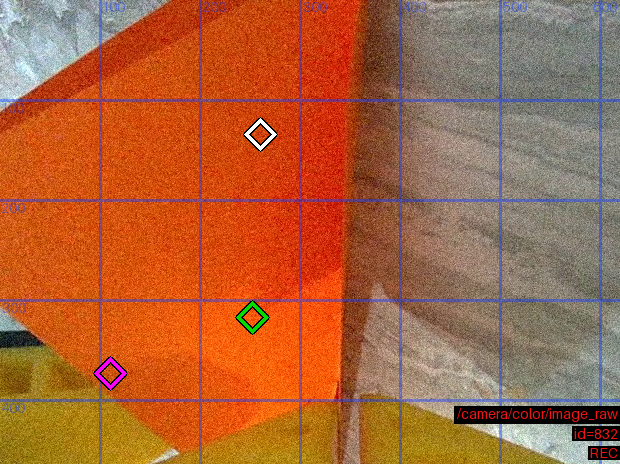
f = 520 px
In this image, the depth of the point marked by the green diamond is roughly 4.4 inches.
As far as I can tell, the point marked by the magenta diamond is 4.6 inches from the camera.
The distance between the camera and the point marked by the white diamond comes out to 3.7 inches.
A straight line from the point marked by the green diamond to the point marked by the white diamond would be 1.6 inches long.
